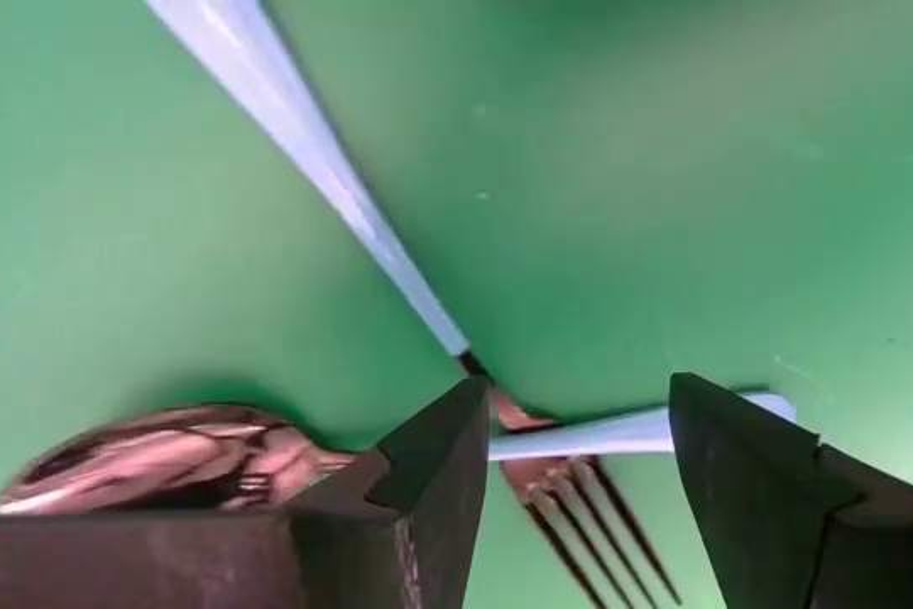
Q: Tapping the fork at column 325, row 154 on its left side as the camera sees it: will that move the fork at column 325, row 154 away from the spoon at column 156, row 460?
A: yes
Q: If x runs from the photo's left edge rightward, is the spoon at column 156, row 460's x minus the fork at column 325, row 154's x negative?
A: yes
